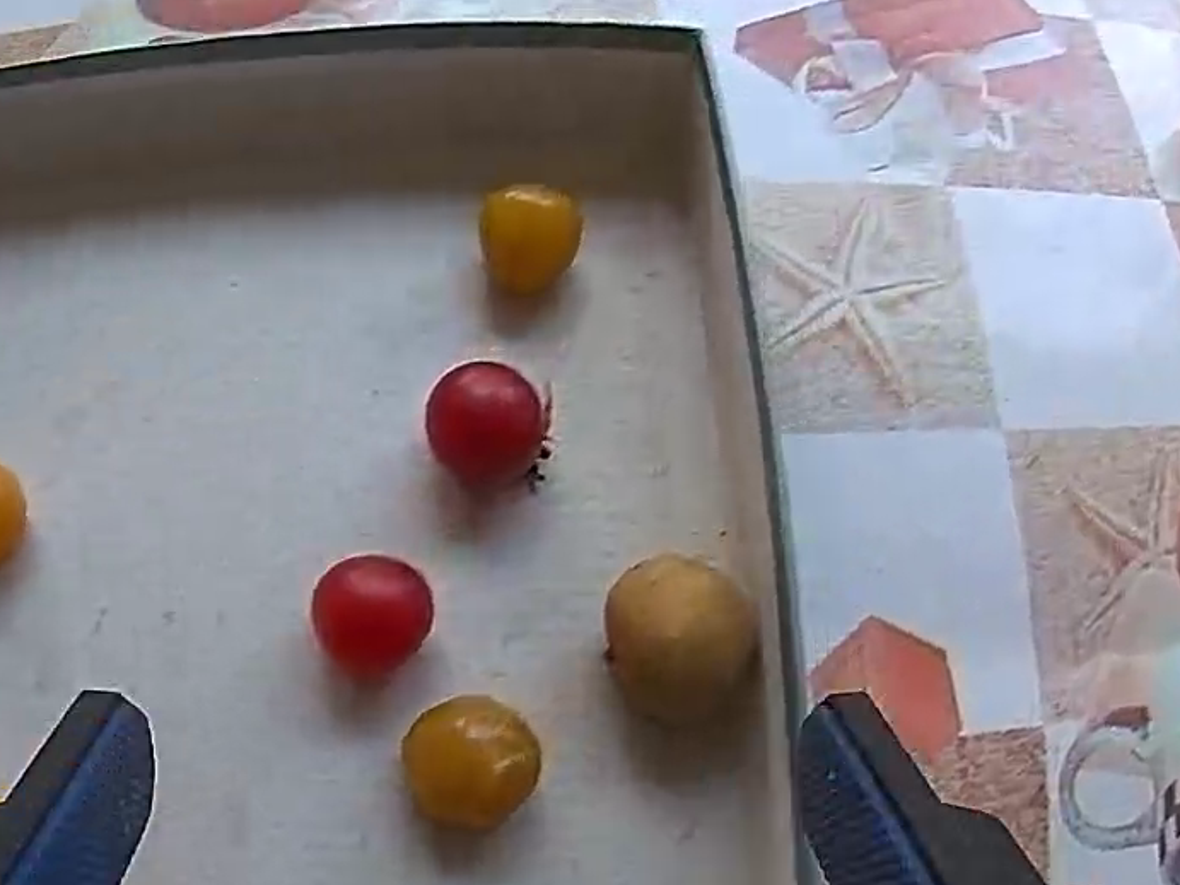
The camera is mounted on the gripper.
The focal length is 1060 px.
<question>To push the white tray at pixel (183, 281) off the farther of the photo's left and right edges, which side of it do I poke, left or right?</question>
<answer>left</answer>
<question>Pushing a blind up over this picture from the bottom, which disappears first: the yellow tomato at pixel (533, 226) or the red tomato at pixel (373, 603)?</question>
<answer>the red tomato</answer>
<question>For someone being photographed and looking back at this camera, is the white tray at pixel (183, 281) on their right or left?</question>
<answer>right</answer>
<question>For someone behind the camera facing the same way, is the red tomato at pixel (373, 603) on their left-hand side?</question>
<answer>yes</answer>
